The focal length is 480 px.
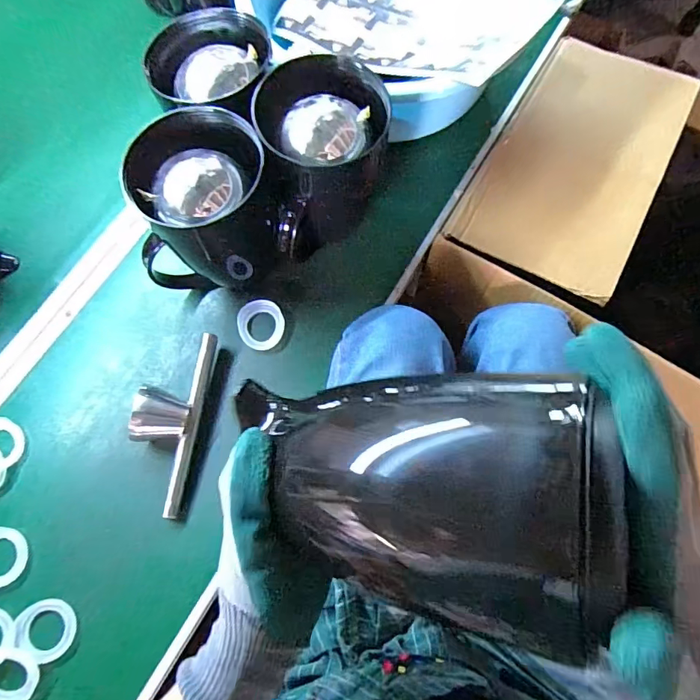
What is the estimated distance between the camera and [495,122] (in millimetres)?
670

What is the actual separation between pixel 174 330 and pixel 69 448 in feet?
0.58

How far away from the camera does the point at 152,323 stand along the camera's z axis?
0.59 m

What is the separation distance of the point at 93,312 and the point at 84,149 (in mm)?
458

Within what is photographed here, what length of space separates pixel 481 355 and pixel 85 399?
1.516ft

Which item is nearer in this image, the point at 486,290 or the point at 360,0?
the point at 486,290

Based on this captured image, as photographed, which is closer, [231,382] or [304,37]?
[231,382]

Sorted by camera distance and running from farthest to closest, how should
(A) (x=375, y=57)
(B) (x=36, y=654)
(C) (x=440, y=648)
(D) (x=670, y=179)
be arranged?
(D) (x=670, y=179) → (A) (x=375, y=57) → (B) (x=36, y=654) → (C) (x=440, y=648)

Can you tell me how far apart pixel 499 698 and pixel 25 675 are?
438 mm

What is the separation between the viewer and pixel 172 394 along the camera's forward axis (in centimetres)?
52.6

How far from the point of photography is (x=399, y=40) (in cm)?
60.1

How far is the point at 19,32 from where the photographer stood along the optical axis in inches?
32.87

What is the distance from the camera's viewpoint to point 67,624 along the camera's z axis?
482mm

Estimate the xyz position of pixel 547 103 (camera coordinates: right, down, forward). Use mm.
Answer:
(277, -346, 668)

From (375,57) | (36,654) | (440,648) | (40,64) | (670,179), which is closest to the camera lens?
(440,648)

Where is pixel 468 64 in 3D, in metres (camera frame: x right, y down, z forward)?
(0.132, -0.319, 0.531)

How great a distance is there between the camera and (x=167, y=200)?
1.492ft

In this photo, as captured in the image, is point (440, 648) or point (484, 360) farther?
point (484, 360)

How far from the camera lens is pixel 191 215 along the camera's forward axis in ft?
1.53

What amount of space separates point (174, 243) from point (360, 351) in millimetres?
217

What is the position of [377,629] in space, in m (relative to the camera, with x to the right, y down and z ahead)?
(0.024, 0.246, 0.419)

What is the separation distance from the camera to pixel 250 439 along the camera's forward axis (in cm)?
25.9

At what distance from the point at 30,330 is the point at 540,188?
2.182ft
